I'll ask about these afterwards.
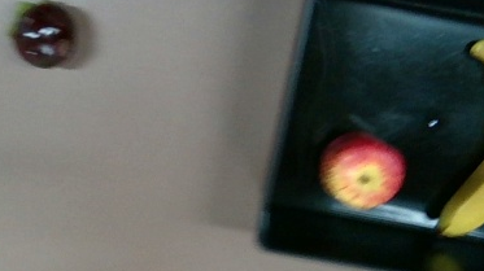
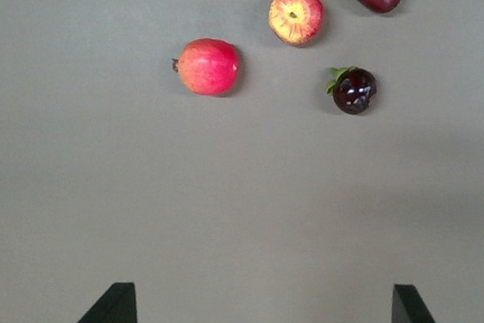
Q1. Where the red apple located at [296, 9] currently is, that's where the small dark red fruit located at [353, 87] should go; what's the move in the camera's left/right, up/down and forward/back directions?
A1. 0.074 m left, 0.093 m up, 0.020 m back

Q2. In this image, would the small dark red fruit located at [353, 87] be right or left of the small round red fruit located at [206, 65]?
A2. right

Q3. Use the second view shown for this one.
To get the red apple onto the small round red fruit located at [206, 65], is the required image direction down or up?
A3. down

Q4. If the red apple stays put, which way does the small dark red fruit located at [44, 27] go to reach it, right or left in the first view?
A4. right

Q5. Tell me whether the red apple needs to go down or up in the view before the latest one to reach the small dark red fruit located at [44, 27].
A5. up

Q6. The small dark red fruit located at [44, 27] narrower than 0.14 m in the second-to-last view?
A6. yep

